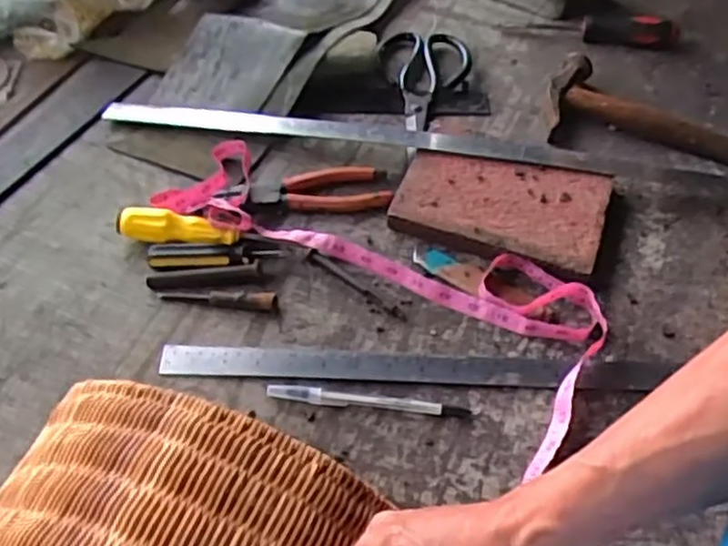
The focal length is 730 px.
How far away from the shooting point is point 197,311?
0.60 meters

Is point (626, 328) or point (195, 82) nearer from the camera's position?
point (626, 328)

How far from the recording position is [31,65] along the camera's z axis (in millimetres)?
828

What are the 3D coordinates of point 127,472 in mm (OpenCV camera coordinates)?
(-143, 121, 442)

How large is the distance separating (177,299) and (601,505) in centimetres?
38.0

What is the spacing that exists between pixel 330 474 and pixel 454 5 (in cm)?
66.2

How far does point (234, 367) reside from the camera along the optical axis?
565 millimetres

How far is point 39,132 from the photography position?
744mm

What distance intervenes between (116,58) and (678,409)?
0.70 meters

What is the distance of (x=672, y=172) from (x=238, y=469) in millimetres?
516

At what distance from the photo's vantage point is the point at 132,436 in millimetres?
460

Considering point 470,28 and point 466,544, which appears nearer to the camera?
point 466,544

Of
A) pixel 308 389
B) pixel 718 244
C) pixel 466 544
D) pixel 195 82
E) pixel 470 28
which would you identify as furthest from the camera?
pixel 470 28

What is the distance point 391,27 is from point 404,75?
0.336ft

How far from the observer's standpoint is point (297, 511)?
443 millimetres

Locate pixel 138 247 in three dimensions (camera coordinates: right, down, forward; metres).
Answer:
(-0.196, -0.022, 0.634)

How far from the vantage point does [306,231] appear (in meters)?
0.64

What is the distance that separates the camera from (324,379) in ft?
1.84

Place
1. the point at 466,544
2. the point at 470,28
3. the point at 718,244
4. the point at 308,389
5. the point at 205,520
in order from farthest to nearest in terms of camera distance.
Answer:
the point at 470,28, the point at 718,244, the point at 308,389, the point at 205,520, the point at 466,544

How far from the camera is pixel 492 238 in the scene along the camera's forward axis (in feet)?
2.09

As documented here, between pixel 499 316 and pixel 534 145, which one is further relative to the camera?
pixel 534 145

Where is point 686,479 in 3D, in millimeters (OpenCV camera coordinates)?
(158, 101, 358)

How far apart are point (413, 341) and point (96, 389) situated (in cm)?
24.3
